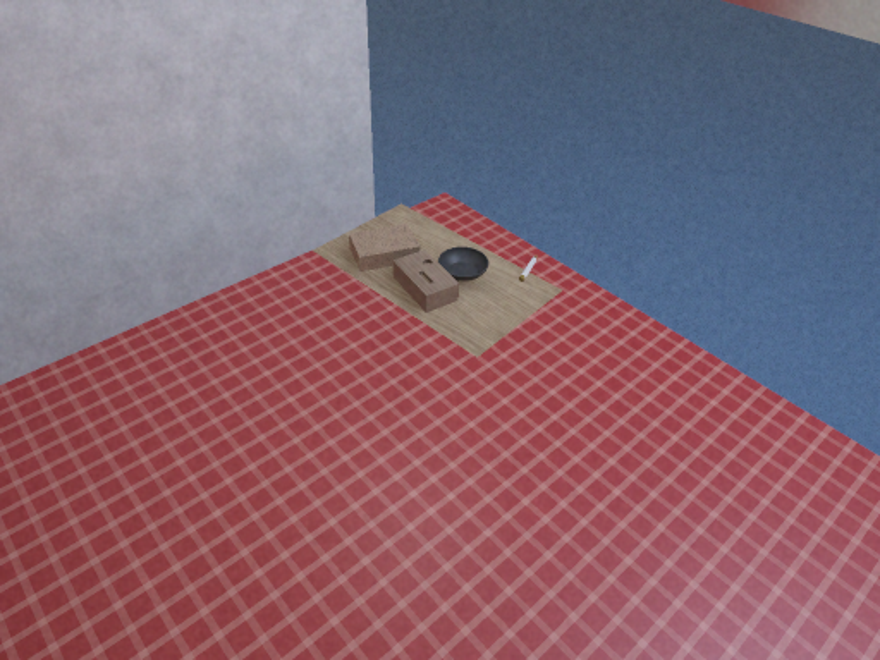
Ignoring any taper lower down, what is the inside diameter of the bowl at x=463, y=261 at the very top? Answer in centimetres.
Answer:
9 cm
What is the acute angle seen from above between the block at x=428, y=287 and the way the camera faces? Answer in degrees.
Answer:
34°
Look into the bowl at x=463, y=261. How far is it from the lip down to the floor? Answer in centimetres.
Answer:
2 cm
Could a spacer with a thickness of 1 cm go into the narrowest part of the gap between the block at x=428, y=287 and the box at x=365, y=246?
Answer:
Yep
